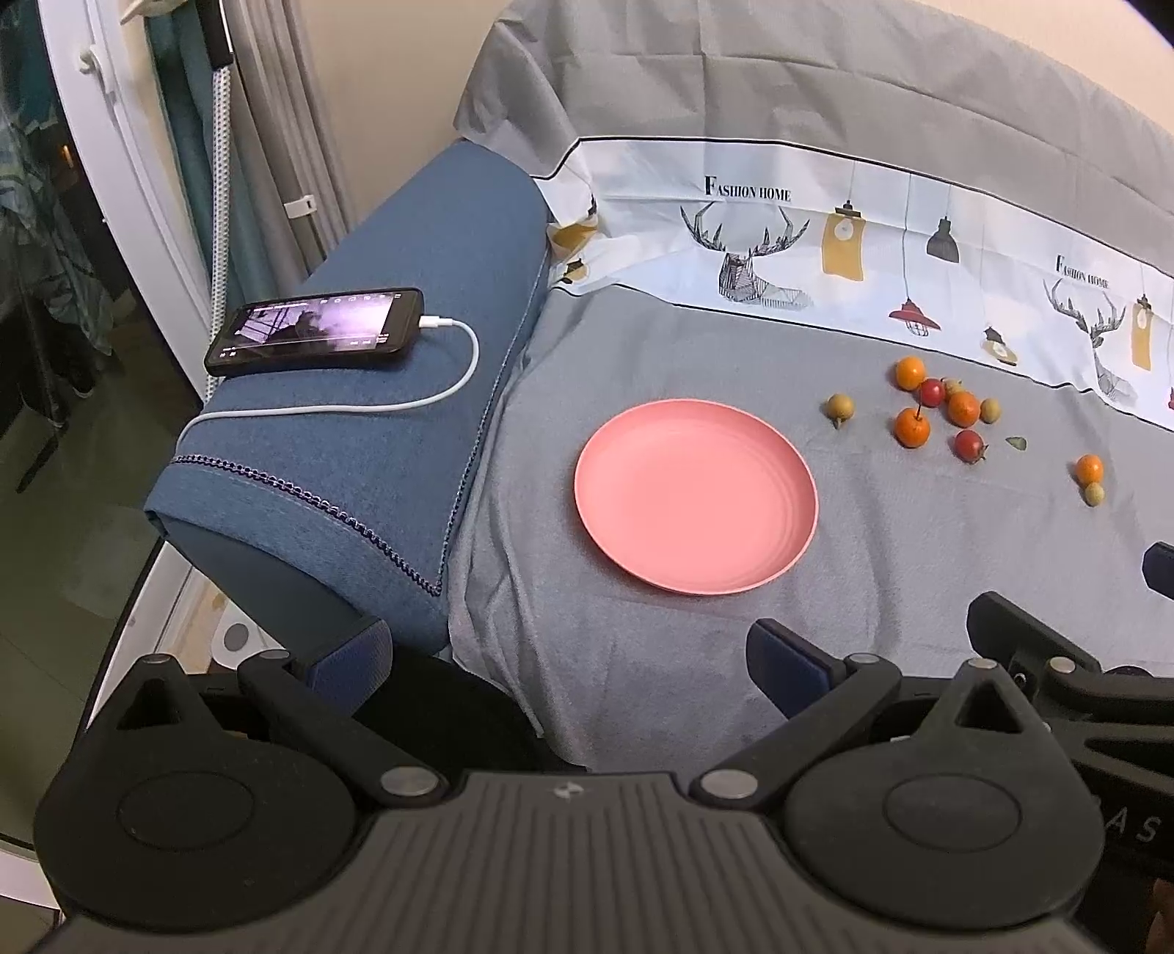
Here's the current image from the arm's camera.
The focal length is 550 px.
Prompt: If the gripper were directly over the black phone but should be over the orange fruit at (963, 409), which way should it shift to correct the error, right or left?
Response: right

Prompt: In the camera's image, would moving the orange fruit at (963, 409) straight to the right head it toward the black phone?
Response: no

